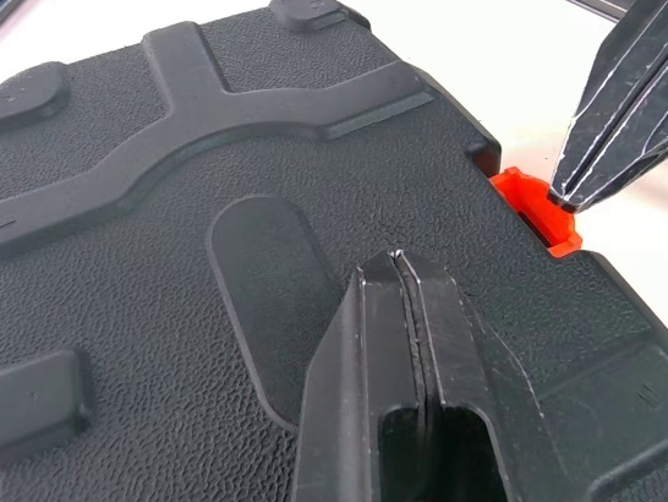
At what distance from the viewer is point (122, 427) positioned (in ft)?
0.309

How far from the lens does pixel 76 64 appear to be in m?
0.164

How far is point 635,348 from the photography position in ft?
0.323

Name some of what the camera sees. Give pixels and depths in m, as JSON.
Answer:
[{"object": "orange latch", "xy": [537, 205], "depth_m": 0.113}]

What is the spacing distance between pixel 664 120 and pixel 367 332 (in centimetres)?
8.4

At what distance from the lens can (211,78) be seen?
0.494 ft

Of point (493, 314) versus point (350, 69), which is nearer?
point (493, 314)

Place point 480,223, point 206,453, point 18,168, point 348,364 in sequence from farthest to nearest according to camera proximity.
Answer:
point 18,168
point 480,223
point 206,453
point 348,364

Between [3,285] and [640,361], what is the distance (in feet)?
0.467

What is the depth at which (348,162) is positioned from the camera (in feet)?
0.421

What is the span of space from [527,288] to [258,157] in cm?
7.6

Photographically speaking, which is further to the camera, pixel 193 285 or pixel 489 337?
pixel 193 285

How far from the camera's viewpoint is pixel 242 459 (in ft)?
0.296

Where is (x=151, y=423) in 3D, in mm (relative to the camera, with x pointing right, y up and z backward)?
(-35, -33, -95)

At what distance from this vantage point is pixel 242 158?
0.131 m

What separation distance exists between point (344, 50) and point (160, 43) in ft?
0.214

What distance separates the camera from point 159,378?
99 mm

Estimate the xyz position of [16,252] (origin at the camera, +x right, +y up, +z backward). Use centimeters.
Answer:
(-7.6, 0.0, -11.9)
